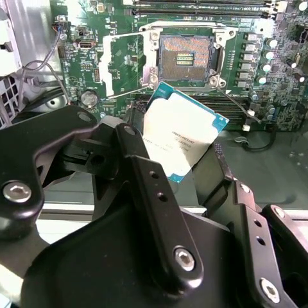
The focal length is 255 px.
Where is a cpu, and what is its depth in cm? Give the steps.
Location: (181, 138)
Endpoints: (146, 112), (203, 153)
Span in pixels = √((203 − 146)² + (153 − 112)²) = 70 px
Physical span ≈ 4.1 cm
Distance = focal length × physical span / span in pixels = 255 × 4.1 / 70 = 14.9 cm
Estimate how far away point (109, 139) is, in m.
0.115
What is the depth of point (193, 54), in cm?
28.1
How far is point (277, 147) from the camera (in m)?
0.309
